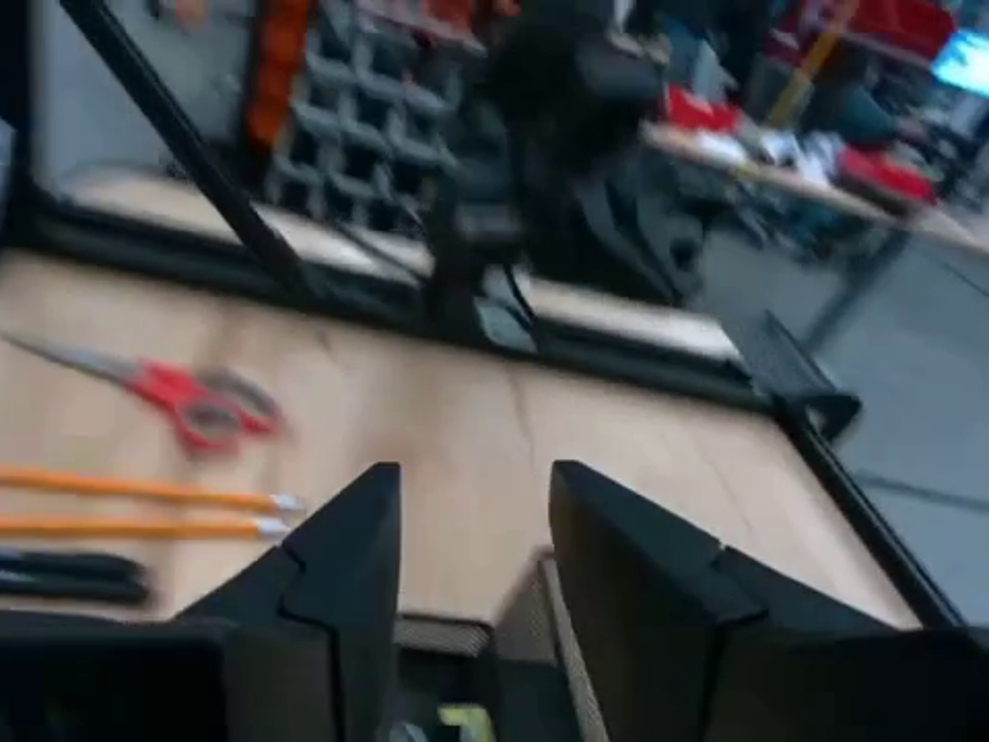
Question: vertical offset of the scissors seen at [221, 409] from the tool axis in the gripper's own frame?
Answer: Shift 121 mm down.

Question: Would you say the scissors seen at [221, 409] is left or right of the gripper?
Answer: The answer is left.

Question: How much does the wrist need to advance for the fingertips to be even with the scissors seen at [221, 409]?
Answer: 309 mm or so.

